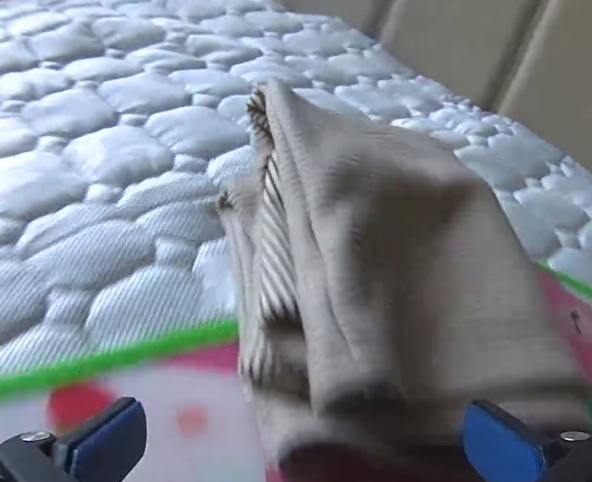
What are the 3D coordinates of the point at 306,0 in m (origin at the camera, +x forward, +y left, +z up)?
(0.735, -0.014, 0.347)

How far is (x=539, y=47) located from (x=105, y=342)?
0.566m

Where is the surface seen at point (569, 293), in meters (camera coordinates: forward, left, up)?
(0.349, -0.191, -0.035)

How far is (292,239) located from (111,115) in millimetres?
251

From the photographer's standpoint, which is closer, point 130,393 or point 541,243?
point 130,393

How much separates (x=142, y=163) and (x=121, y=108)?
8.4cm

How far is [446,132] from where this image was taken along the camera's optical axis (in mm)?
516

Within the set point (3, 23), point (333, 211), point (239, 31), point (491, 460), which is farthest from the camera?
point (239, 31)

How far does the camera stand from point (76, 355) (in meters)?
0.225

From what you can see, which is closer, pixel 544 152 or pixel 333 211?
pixel 333 211

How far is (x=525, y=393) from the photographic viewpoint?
201 mm

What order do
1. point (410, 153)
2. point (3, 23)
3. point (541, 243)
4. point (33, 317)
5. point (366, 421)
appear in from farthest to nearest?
point (3, 23), point (541, 243), point (410, 153), point (33, 317), point (366, 421)

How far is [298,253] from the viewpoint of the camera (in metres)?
0.199

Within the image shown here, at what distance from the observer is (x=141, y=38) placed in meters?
0.519

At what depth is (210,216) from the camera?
1.076 ft

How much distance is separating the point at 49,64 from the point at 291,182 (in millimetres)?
344

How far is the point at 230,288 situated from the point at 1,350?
122mm

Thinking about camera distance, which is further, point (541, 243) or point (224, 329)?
point (541, 243)

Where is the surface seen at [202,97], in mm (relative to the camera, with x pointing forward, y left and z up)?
(446, 79, 121)

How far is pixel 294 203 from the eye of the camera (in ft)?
0.709

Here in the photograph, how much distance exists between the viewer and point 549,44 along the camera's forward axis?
0.557m

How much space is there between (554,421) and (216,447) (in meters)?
0.137

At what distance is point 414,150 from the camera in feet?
0.915
